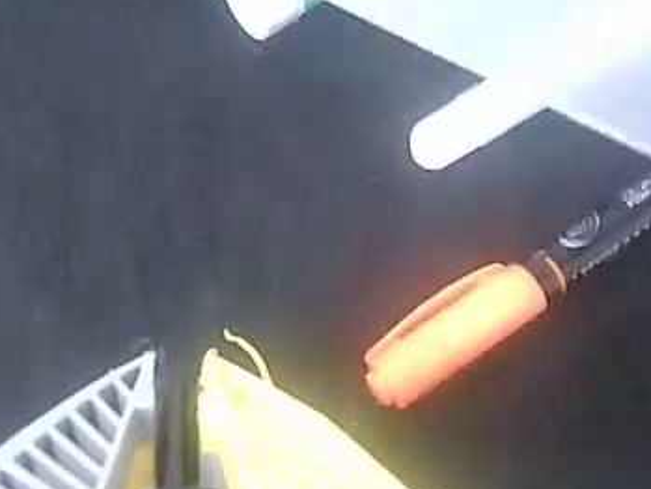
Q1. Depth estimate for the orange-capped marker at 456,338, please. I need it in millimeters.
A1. 185 millimeters.

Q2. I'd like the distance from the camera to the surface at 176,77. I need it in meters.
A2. 0.230 meters.

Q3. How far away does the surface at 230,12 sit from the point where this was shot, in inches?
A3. 9.3 inches.

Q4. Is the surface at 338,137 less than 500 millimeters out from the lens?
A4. Yes.

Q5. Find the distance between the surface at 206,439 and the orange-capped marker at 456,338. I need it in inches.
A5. 3.2 inches.

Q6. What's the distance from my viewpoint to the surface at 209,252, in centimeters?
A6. 20.8 centimeters.

